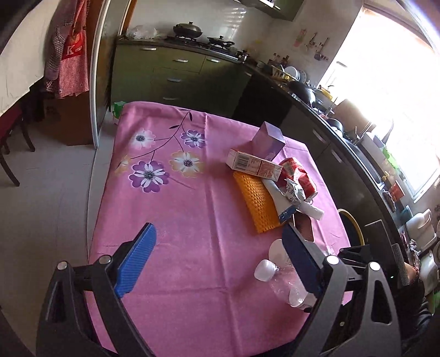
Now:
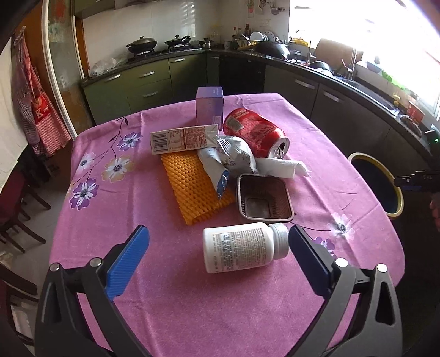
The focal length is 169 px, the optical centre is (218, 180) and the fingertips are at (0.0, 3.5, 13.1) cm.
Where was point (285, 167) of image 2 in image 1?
[317, 213]
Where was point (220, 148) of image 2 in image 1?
[291, 189]
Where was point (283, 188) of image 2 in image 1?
[309, 224]
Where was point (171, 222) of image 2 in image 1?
[245, 228]
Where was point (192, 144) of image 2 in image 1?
[263, 173]
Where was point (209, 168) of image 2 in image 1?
[277, 199]
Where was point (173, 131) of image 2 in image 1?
[255, 158]
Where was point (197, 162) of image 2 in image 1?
[263, 189]
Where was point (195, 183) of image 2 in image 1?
[266, 205]
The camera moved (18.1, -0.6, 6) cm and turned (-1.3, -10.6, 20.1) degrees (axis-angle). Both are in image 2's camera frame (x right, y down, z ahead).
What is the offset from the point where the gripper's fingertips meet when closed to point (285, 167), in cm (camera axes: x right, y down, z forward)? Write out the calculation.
In image 1: (317, 213)
Lens distortion: too large to triangulate
Depth by eye ≈ 19.7 cm
Right of the camera ≈ 8.3 cm
Down from the camera ≈ -1.6 cm
From the fingertips = (right, down, depth) - fingertips = (8.3, -1.6, 19.7) - (0.0, 3.5, 13.1) = (8.3, -5.1, 6.6) cm
If I closed now, would that point be between the fingertips? no
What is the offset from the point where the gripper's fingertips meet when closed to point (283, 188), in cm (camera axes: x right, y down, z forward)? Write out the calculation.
In image 1: (309, 224)
Lens distortion: too large to triangulate
Depth by eye ≈ 20.9 cm
Right of the camera ≈ 8.5 cm
Down from the camera ≈ 1.0 cm
From the fingertips = (right, down, depth) - fingertips = (8.5, 1.0, 20.9) - (0.0, 3.5, 13.1) = (8.5, -2.5, 7.8) cm
If I closed now, would that point be between the fingertips? no
